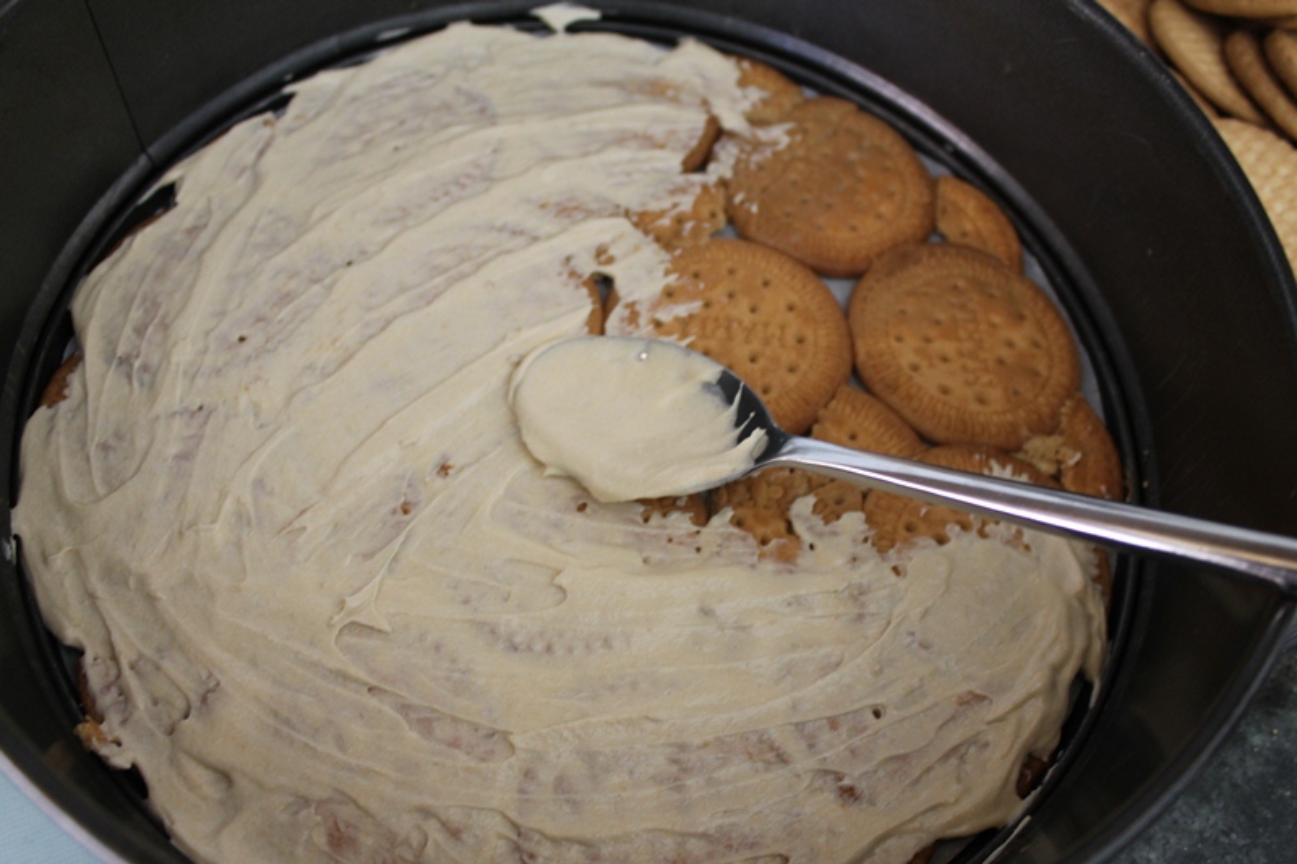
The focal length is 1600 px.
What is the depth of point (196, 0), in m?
0.464
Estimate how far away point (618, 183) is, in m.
0.470
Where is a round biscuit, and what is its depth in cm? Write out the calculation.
Position in the image: (757, 325)
Edges: (672, 260), (840, 384)
Apparent span = √((840 - 672)² + (384 - 260)²) = 209 px
Actual span ≈ 5.9 cm
Distance = focal length × actual span / apparent span = 1600 × 5.9 / 209 = 45.2 cm
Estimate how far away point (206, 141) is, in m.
0.481
